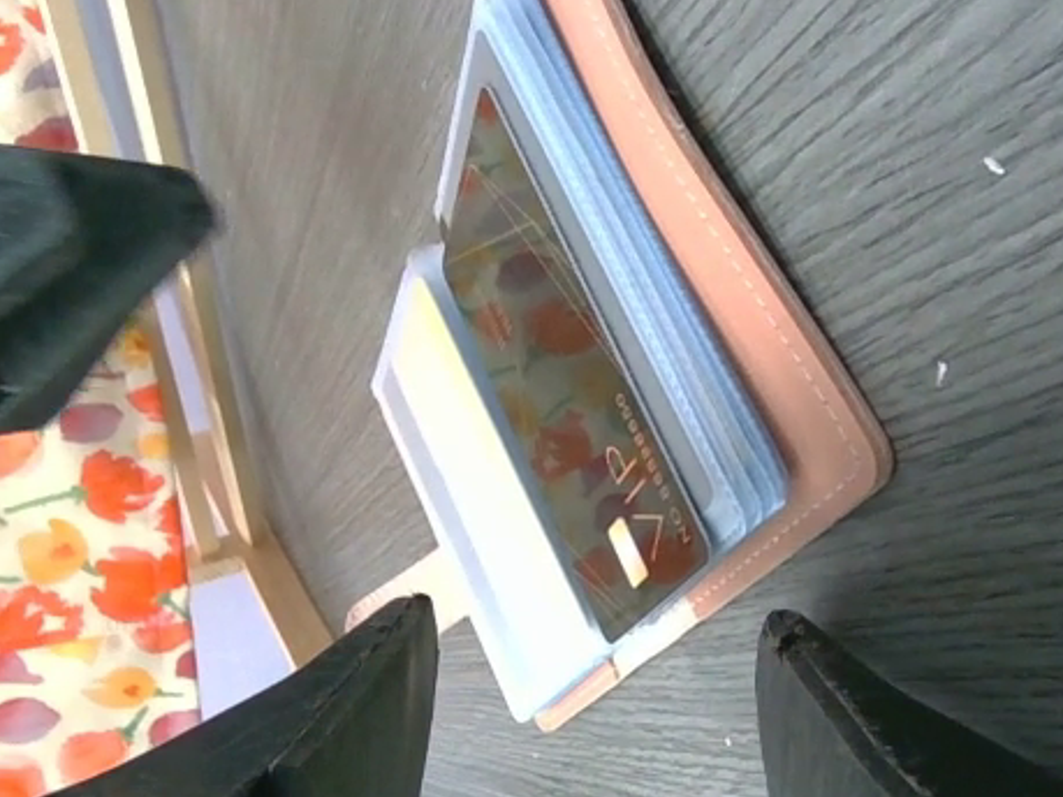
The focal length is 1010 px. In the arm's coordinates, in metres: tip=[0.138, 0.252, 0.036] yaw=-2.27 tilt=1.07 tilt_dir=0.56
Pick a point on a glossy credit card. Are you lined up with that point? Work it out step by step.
Glossy credit card: at (621, 517)
Where the gripper would land if it went straight down: (677, 602)
Gap right in the image ≈ -0.016 m
Gap up in the image ≈ 0.006 m
Image right, in the arm's axes = (cos(yaw), sin(yaw)) = (cos(-2.27), sin(-2.27)) = (-0.644, -0.765)
Image up, in the arm's axes = (-sin(yaw), cos(yaw)) = (0.765, -0.644)
Move = gap right × image right + gap up × image up = -0.016 × (-0.644, -0.765) + 0.006 × (0.765, -0.644) = (0.015, 0.008) m
Target = tip + move = (0.138, 0.252) + (0.015, 0.008) = (0.153, 0.260) m
Length of the move = √(0.015² + 0.008²) = 0.017 m
Lined up (within 0.02 m)? 0.017 < 0.02, so yes
